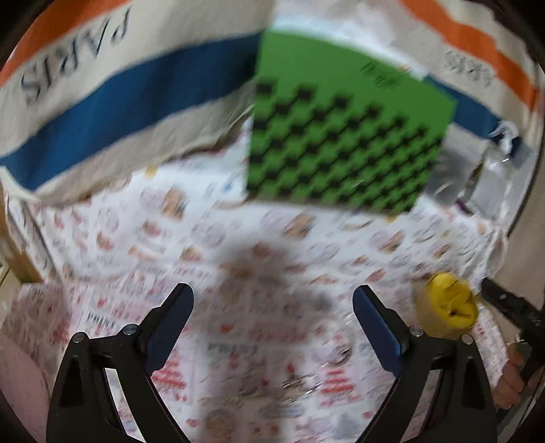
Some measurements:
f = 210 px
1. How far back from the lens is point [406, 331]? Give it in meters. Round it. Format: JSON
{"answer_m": 0.06}
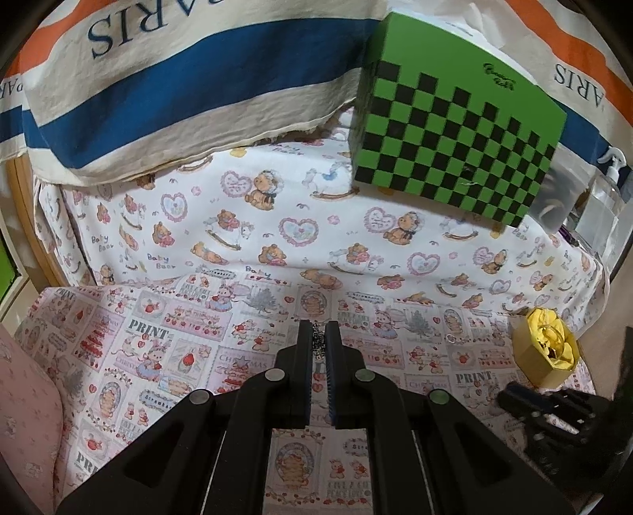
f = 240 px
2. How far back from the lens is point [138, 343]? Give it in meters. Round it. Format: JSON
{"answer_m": 0.19}
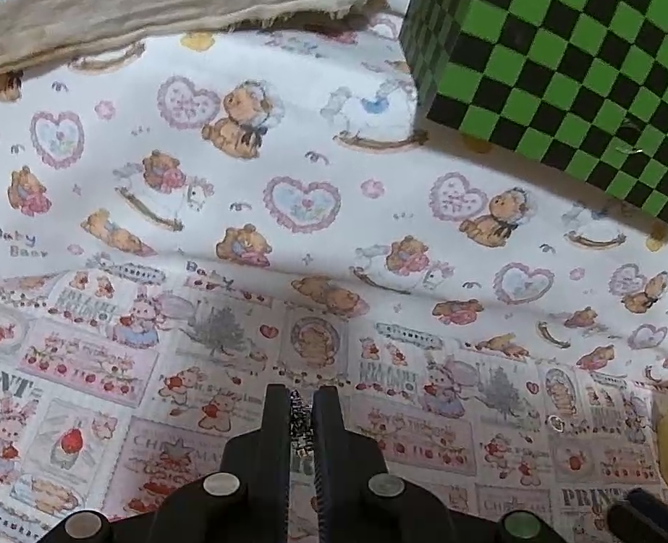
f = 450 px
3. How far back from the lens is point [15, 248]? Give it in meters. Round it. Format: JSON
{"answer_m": 0.23}
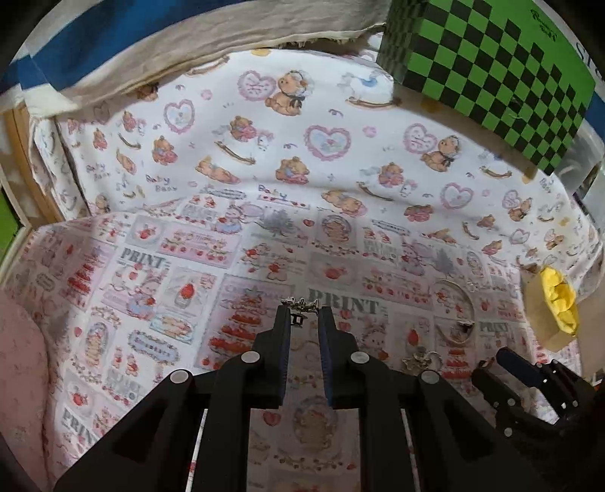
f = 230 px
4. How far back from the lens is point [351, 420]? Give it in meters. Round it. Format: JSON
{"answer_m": 0.11}
